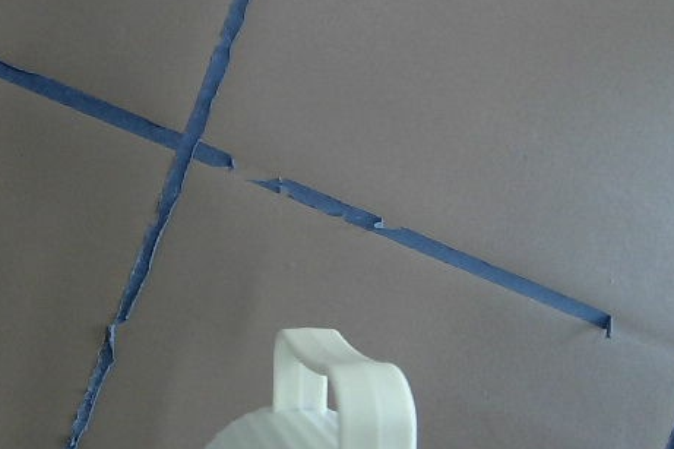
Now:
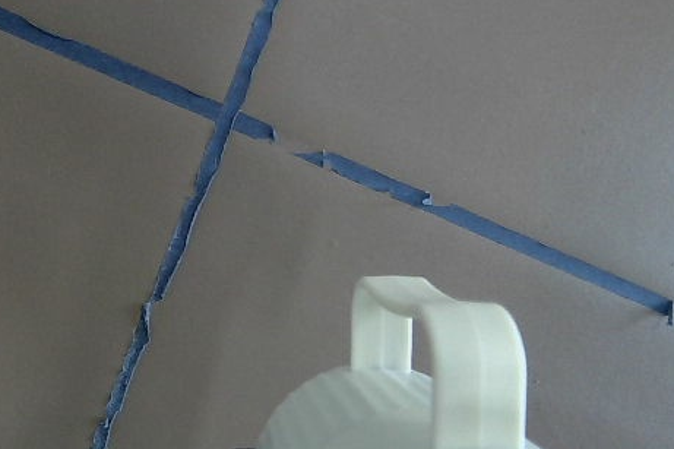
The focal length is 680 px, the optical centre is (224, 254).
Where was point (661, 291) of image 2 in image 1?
[600, 307]
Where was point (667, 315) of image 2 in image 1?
[605, 328]
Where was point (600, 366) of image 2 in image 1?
[543, 378]
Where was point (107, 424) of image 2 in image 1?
[73, 442]
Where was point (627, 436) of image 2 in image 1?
[570, 444]
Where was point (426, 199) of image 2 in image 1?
[377, 223]
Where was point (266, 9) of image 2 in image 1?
[224, 44]
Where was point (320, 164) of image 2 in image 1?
[277, 190]
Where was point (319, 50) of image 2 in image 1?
[275, 82]
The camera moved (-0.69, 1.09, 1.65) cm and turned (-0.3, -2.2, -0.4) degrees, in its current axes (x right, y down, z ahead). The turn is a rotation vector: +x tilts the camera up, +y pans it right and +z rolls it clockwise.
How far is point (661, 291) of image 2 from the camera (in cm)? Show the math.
Same point in image 1: (600, 307)
Lens distortion: small
Without the rotation = (600, 307) rotated by (0.3, 2.2, 0.4) degrees = (634, 307)
Disparity in x = 634 - 661 = -27 px
Pixels from centre = 634 - 224 = 410 px
Depth = (focal length · move right - pixels from centre · move ahead) / disparity = (680 · (-0.69) - 410 · 1.65) / (-27) = (-469.2 - 676.5) / (-27) = -1145.7 / (-27) = 42.4 cm
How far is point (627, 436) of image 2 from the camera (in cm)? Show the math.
Same point in image 1: (570, 444)
Lens distortion: small
Without the rotation = (570, 444) rotated by (0.3, 2.2, 0.4) degrees = (602, 447)
Disparity in x = 602 - 627 = -25 px
Pixels from centre = 602 - 224 = 378 px
Depth = (focal length · move right - pixels from centre · move ahead) / disparity = (680 · (-0.69) - 378 · 1.65) / (-25) = (-469.2 - 623.7) / (-25) = -1092.9 / (-25) = 43.7 cm
